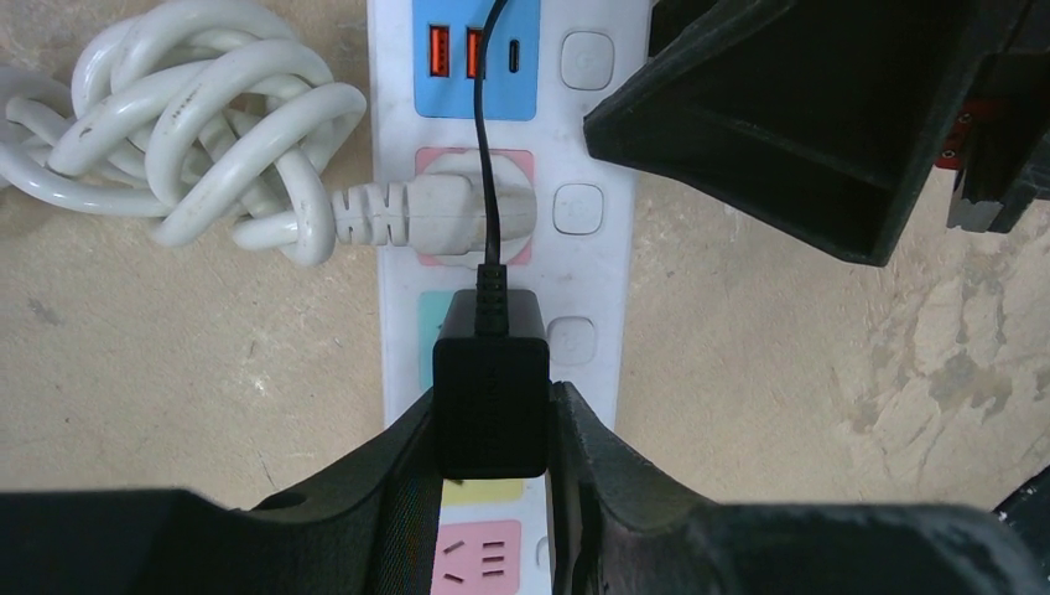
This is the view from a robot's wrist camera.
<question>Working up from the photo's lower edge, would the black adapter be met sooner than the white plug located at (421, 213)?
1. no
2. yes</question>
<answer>2.</answer>
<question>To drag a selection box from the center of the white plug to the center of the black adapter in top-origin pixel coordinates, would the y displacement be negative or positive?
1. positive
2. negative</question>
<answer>1.</answer>
